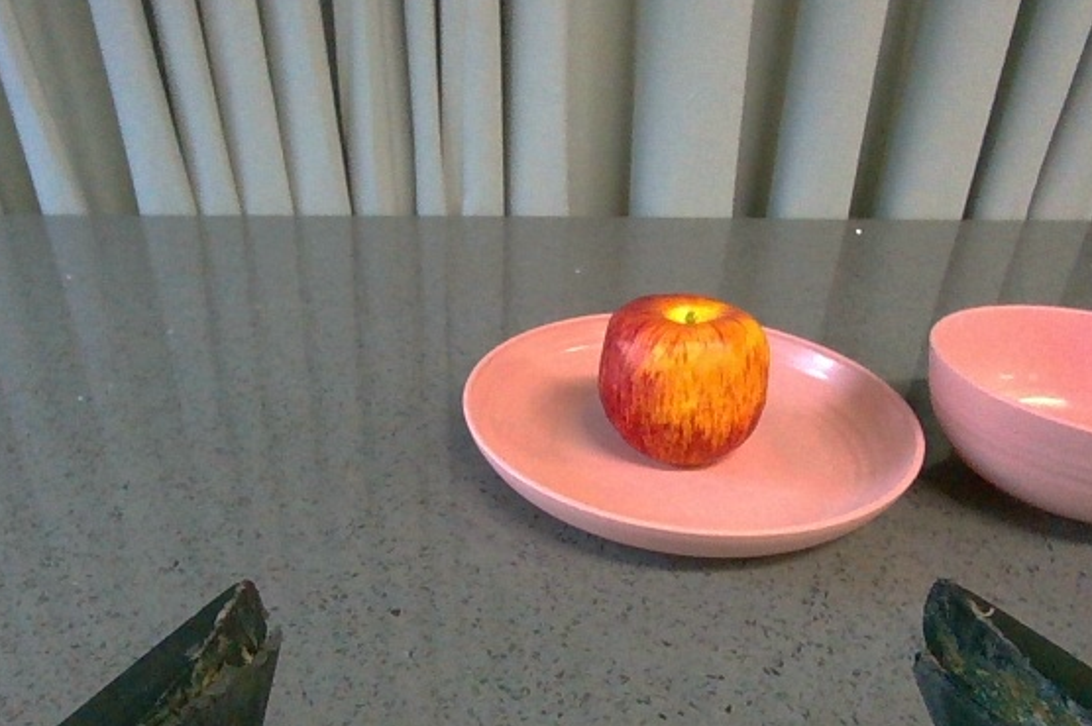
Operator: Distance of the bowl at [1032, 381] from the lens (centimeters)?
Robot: 36.9 cm.
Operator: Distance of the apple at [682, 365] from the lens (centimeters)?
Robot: 30.2 cm.
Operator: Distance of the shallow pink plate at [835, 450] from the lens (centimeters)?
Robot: 34.2 cm.
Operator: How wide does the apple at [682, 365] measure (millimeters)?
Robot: 68 mm.
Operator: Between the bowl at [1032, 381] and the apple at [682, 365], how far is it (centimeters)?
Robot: 19.4 cm.
